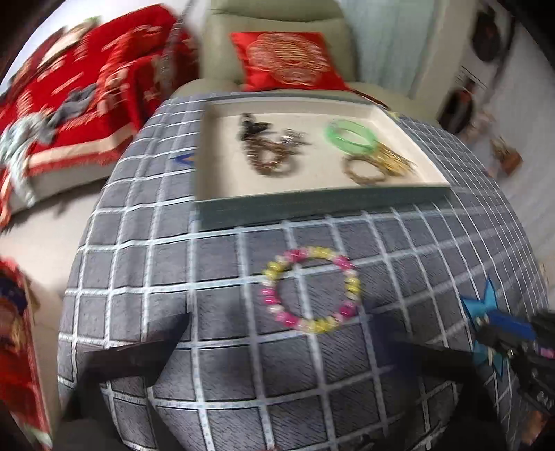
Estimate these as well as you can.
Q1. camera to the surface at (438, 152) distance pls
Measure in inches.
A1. 12.4 in

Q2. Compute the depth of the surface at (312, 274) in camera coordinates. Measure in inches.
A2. 6.1 in

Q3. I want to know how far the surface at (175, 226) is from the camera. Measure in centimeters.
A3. 16.9 cm

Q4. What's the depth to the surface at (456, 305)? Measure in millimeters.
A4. 147 mm

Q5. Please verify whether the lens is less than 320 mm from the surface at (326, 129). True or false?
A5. true

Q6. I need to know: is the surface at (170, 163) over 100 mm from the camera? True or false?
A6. true

